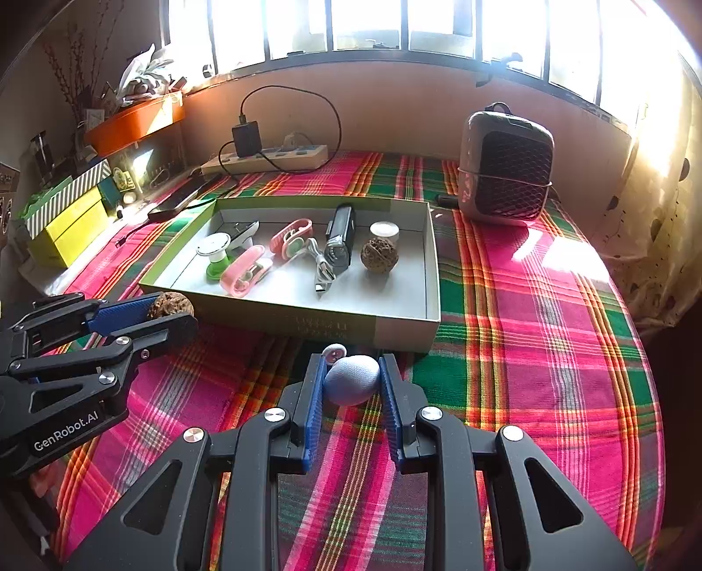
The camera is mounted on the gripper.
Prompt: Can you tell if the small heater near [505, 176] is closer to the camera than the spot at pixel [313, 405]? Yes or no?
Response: No.

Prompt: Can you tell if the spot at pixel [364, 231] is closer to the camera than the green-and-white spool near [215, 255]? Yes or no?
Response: No.

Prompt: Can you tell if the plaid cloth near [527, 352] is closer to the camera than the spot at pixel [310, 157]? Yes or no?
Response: Yes.

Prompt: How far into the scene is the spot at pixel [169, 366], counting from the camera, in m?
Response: 0.168 m.

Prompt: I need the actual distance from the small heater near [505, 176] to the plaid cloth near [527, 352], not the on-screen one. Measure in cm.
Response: 18.5 cm.

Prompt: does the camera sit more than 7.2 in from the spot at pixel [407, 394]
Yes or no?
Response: No.

